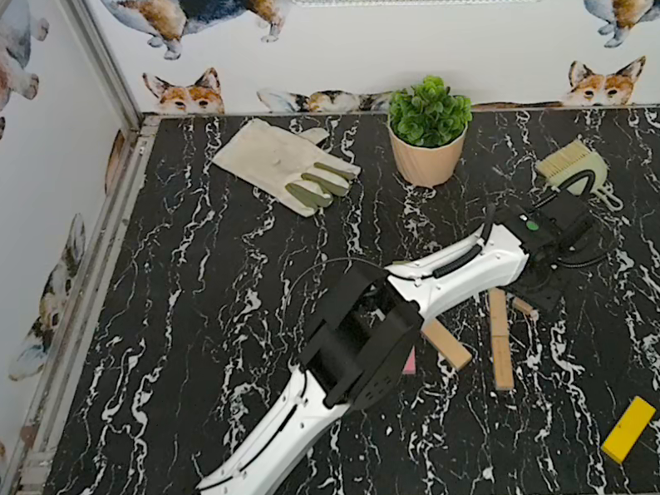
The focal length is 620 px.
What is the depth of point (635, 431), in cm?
84.3
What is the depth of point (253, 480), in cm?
63.3
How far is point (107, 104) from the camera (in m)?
1.201
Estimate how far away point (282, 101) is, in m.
1.254
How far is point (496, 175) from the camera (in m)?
1.147
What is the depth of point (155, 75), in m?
1.200
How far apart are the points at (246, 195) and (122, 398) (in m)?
0.382
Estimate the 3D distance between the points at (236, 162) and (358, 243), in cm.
30.3
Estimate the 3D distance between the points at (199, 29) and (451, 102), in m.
0.478
